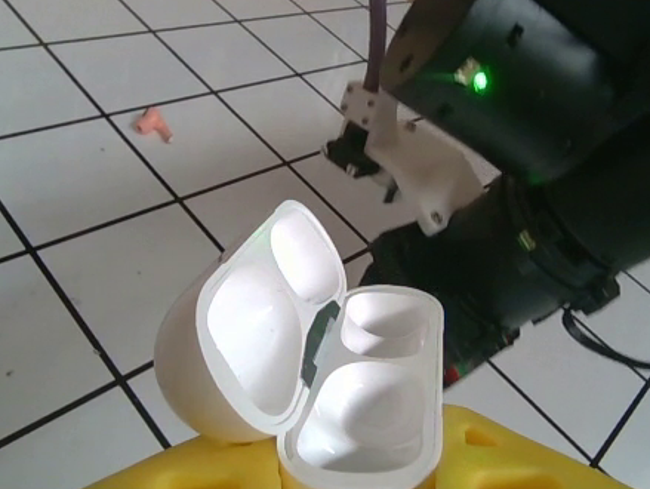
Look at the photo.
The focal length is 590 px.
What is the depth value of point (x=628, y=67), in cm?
16.2 cm
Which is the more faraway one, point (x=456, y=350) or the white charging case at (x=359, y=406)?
point (x=456, y=350)
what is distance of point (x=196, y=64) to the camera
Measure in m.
0.524 m
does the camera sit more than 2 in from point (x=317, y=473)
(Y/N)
Y
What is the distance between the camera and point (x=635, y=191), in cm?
18.5 cm
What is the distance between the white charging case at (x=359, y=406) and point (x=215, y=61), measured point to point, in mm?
504 mm
